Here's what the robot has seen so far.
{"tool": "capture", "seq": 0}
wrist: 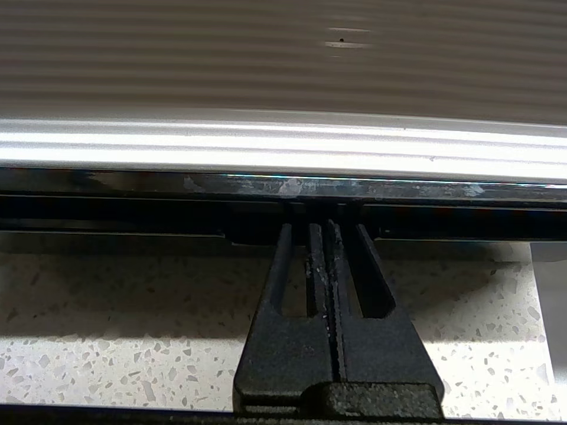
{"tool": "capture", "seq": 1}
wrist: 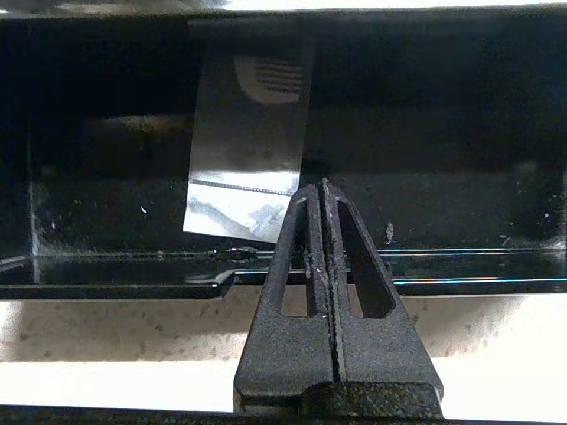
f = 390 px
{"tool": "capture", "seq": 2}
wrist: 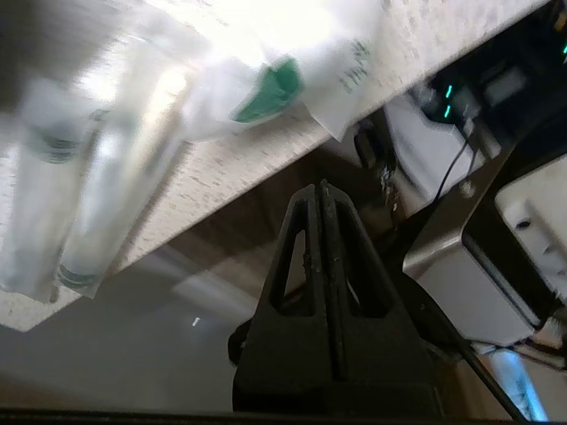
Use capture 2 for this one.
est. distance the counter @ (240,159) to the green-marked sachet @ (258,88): 6.6 cm.
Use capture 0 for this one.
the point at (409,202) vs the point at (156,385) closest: The point at (409,202).
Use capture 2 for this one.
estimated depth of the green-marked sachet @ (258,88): 15.9 cm.
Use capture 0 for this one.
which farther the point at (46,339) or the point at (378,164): The point at (46,339).
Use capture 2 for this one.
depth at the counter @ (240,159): 22.1 cm.
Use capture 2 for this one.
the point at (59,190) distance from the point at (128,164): 4.4 cm.
